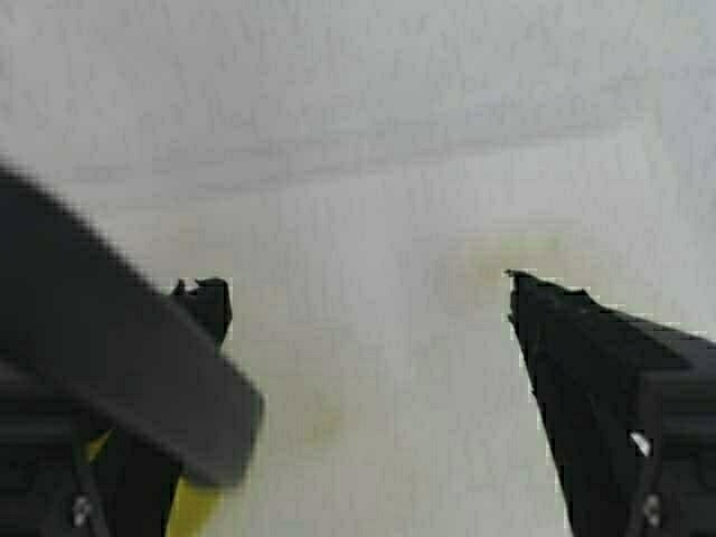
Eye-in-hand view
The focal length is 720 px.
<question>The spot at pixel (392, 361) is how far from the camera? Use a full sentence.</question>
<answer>The spot at pixel (392, 361) sits 0.212 m from the camera.</answer>
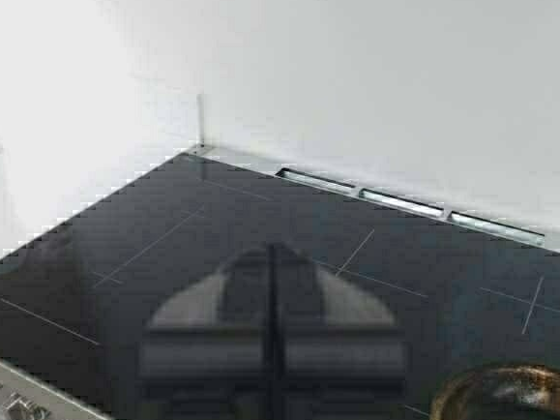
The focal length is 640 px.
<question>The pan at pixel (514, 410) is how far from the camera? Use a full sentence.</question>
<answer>The pan at pixel (514, 410) sits 0.638 m from the camera.</answer>
